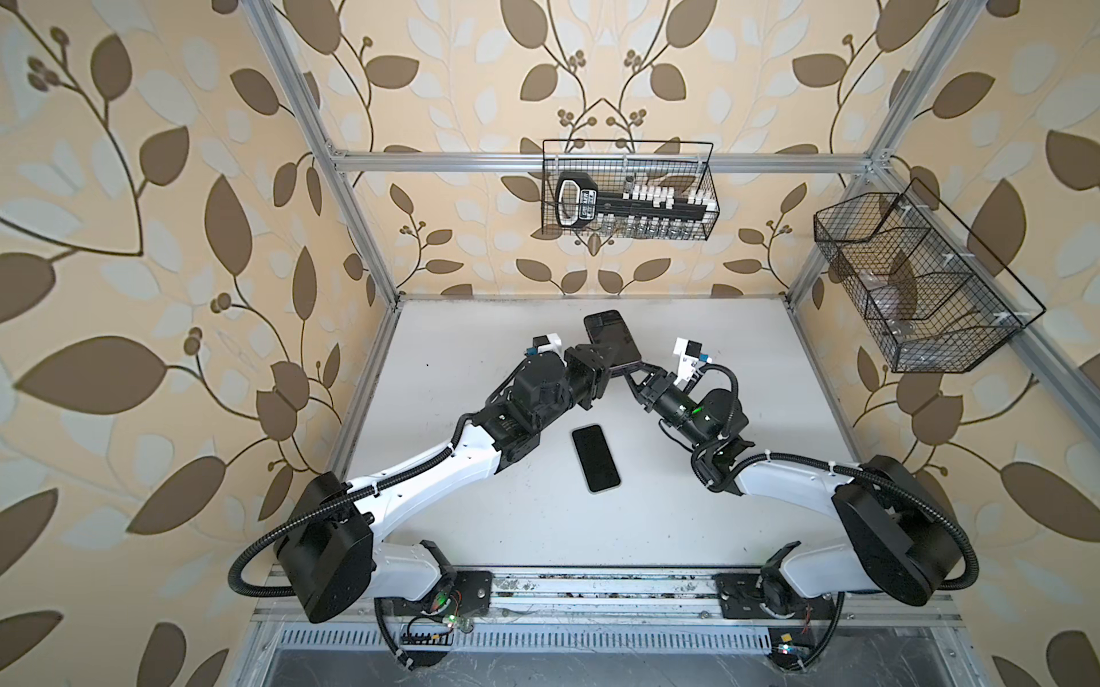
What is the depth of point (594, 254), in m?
1.151
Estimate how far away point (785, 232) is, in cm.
108.4
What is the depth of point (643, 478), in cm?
88.8
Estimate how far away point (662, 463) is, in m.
0.905
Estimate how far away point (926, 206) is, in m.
0.803
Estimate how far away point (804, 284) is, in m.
1.188
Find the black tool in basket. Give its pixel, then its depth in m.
(578, 203), 0.853 m
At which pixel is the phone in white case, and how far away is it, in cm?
(597, 461), 90.3 cm
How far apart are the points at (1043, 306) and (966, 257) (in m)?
0.163
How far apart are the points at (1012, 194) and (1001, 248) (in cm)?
8.4
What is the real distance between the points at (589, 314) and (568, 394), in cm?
22.9
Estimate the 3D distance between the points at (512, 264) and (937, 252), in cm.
91.9
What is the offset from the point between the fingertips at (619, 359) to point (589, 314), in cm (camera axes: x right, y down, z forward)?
-5.1, -8.5, 5.7
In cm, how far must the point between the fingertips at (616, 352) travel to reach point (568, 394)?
14.5
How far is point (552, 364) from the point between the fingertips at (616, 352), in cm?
19.7
